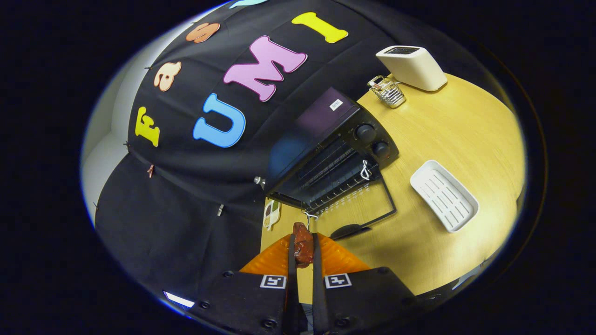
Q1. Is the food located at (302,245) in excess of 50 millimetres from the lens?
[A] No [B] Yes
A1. [B]

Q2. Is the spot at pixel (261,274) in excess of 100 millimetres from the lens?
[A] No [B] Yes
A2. [A]

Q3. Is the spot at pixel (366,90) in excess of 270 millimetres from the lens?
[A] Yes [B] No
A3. [A]

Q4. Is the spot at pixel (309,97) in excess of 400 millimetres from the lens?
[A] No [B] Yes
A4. [B]

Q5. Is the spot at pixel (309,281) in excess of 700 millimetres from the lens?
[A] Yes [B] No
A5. [B]

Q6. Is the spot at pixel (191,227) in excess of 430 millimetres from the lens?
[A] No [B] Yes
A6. [B]

